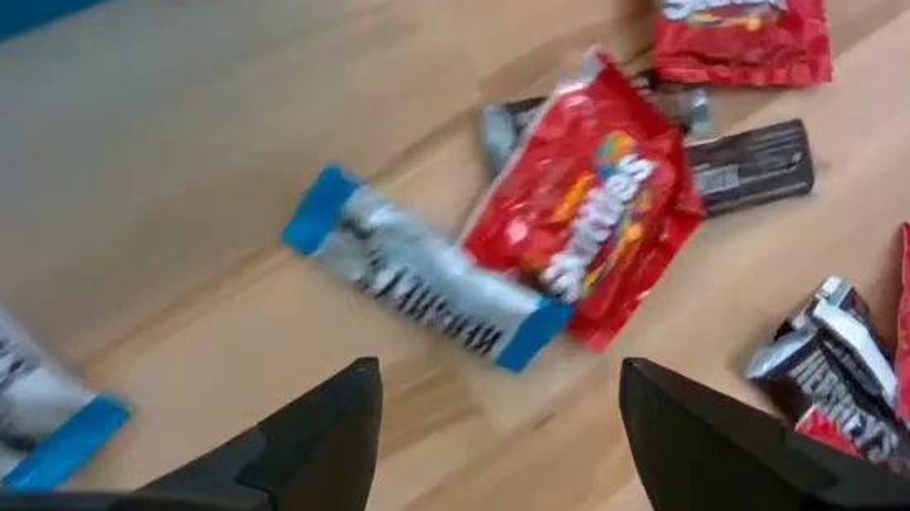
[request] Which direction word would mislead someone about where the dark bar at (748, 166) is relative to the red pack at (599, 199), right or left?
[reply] left
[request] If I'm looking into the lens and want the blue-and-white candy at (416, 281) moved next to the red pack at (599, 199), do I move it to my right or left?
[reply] left
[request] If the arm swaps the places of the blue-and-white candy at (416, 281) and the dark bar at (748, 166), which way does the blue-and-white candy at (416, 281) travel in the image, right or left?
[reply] right
